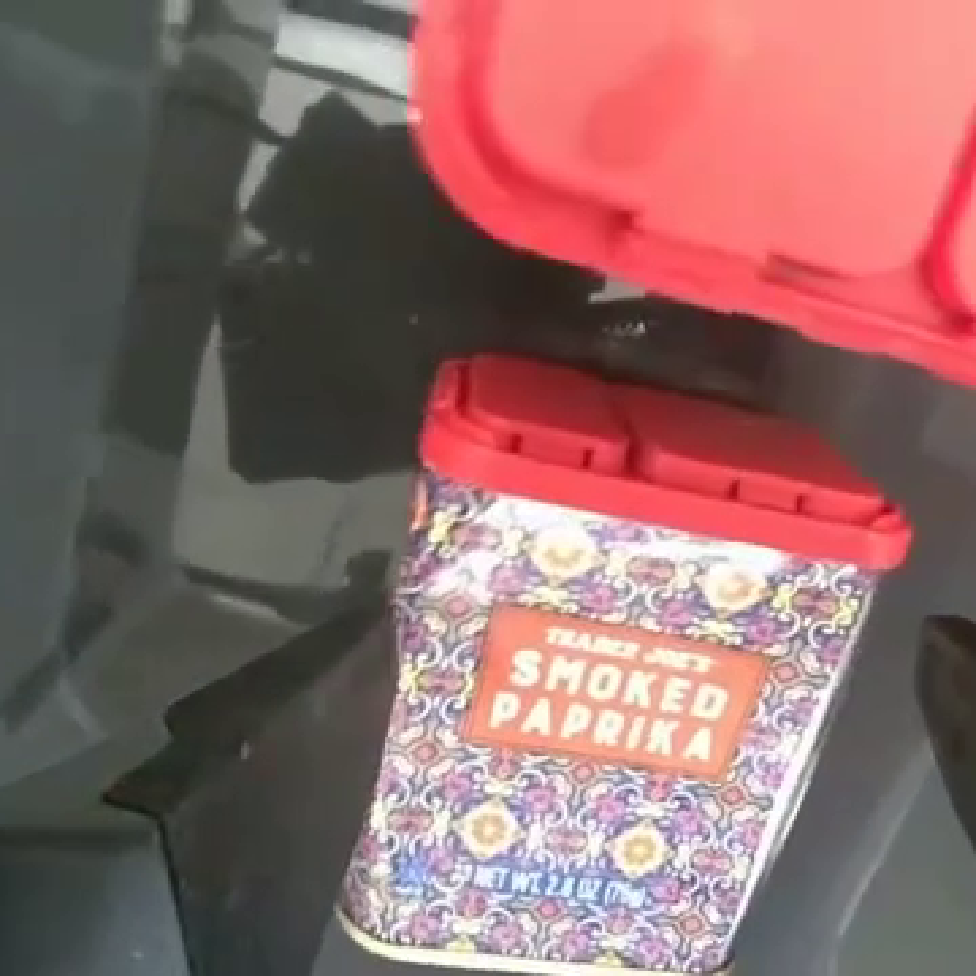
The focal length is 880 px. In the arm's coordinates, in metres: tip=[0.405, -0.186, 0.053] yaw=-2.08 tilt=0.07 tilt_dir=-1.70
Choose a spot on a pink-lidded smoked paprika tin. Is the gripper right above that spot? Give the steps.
Pink-lidded smoked paprika tin: pixel (654, 543)
Spot straight below the gripper: (669, 633)
Offset right in the image ≈ -0.002 m
Offset up in the image ≈ 0.012 m
Image right, in the arm's axes = (cos(yaw), sin(yaw)) = (cos(-2.08), sin(-2.08)) = (-0.487, -0.873)
Image up, in the arm's axes = (-sin(yaw), cos(yaw)) = (0.873, -0.487)
Move = offset right * image right + offset up * image up = -0.002 * (-0.487, -0.873) + 0.012 * (0.873, -0.487) = (0.011, -0.004) m
Target = tip + move = (0.405, -0.186) + (0.011, -0.004) = (0.416, -0.190) m
Distance to move = sqrt(0.011^2 + (-0.004)^2) = 0.012 m
Lined up (within 0.02 m)? 0.012 < 0.02, so yes
